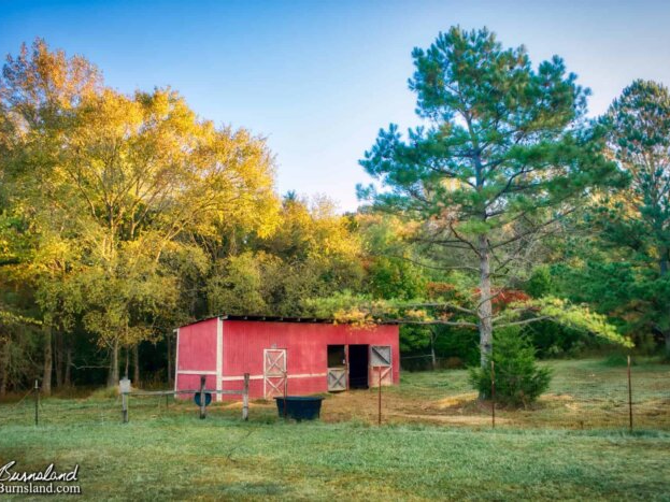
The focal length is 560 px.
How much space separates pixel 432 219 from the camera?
1705 centimetres

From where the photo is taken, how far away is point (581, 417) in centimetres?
1369

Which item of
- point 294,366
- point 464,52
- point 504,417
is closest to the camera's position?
point 504,417

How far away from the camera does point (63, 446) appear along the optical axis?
1004cm

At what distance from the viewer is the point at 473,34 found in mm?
17021

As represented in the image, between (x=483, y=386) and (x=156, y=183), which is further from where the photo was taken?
(x=156, y=183)

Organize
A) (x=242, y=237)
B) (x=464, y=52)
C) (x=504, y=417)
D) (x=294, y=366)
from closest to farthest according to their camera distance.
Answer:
(x=504, y=417) → (x=464, y=52) → (x=294, y=366) → (x=242, y=237)

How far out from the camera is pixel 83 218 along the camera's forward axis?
925 inches

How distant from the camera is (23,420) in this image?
15115 mm

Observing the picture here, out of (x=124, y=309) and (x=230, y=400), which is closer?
(x=230, y=400)

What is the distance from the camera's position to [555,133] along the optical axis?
55.5ft

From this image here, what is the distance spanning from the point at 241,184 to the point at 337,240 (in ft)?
25.4

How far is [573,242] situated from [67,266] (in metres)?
22.4

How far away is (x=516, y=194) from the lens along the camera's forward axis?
57.9 feet

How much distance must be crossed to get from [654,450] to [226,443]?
7.29 meters

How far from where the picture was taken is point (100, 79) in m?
24.3

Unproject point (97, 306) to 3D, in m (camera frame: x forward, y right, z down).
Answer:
(25.24, -10.77, 2.53)

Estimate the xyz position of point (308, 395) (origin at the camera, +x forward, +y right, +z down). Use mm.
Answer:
(21776, -1049, 5622)

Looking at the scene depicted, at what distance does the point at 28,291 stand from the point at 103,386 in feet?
18.9

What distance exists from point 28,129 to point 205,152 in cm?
738

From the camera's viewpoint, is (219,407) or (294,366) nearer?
(219,407)

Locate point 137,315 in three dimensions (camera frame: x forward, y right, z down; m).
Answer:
(27.59, -9.80, 3.20)

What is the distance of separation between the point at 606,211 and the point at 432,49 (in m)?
14.3
